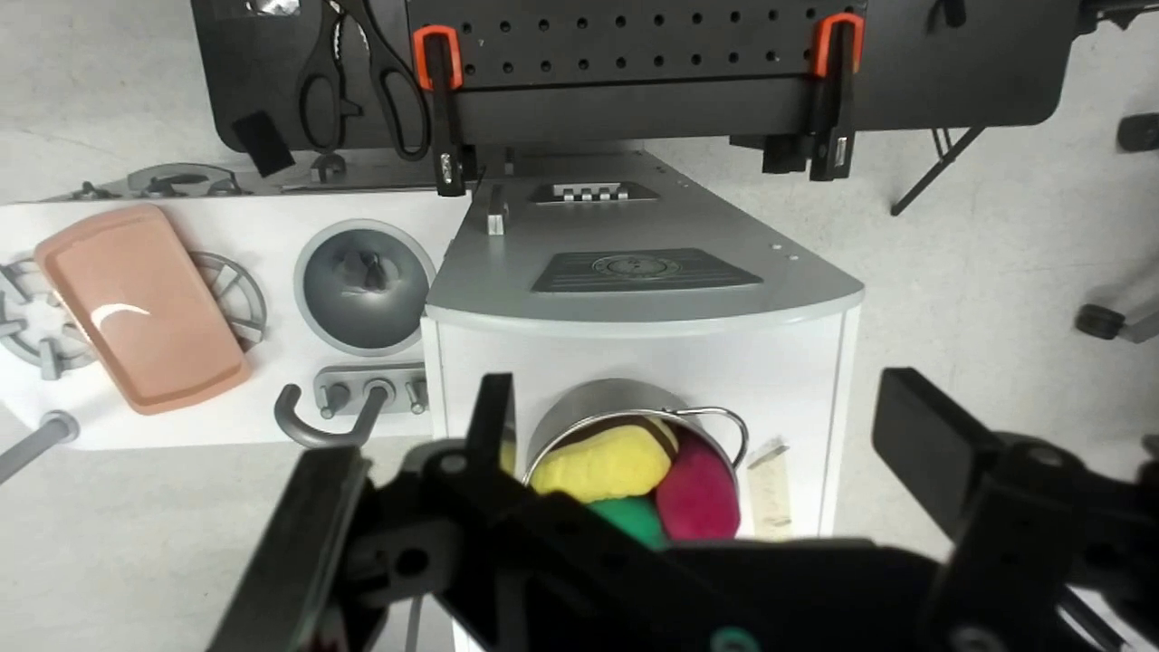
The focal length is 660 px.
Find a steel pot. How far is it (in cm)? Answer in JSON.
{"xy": [617, 397], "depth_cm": 37.5}
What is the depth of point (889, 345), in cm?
126.3
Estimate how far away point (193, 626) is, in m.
1.415
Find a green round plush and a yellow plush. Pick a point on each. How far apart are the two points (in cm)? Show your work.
Green round plush: at (629, 508), depth ~ 36.0 cm
Yellow plush: at (609, 463), depth ~ 34.9 cm
Difference across the image ~ 2.9 cm
Depth difference = 36.0 - 34.9 = 1.1 cm
Total distance = sqrt(difference across the image**2 + depth difference**2) = sqrt(2.9**2 + 1.1**2) = 3.1 cm
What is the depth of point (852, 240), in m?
1.195
